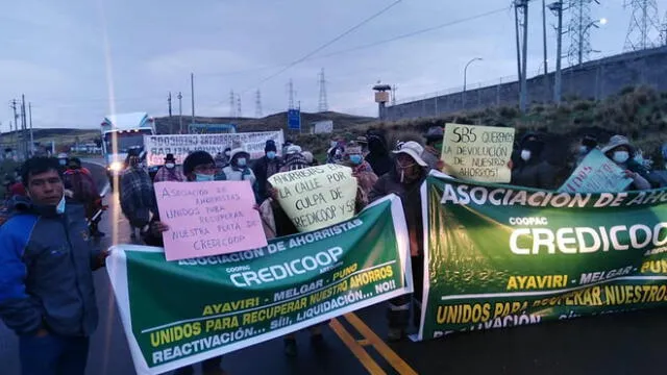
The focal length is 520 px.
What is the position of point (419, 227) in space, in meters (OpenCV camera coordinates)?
(0.82, 0.38, 5.01)

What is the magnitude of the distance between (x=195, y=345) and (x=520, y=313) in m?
3.04

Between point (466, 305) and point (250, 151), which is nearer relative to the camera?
point (466, 305)

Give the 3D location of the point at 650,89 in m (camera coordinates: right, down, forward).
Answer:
(15.81, -4.91, 26.12)

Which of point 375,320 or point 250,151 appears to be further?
point 250,151

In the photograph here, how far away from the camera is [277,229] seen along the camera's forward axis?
4.83 meters

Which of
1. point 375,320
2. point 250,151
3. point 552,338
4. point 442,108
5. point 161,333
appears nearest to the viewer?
point 161,333

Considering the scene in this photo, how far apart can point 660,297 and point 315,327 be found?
11.7 ft

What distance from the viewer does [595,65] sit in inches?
1433

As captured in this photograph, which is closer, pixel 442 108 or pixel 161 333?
pixel 161 333

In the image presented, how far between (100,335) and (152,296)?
2321mm

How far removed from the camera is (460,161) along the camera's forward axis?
223 inches

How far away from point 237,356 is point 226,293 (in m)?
1.18

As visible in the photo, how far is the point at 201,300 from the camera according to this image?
389cm

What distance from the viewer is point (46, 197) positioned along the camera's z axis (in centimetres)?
318

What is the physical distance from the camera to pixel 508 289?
4.91 meters

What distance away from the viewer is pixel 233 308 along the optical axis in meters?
4.02

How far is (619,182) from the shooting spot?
5.80 meters

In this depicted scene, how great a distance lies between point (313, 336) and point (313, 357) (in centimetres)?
44

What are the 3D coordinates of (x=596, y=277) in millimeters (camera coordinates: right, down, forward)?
(2577, 883, 5137)

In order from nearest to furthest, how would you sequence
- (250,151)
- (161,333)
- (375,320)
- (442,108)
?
1. (161,333)
2. (375,320)
3. (250,151)
4. (442,108)

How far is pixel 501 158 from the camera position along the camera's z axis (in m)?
5.86

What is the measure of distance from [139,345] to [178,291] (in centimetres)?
45
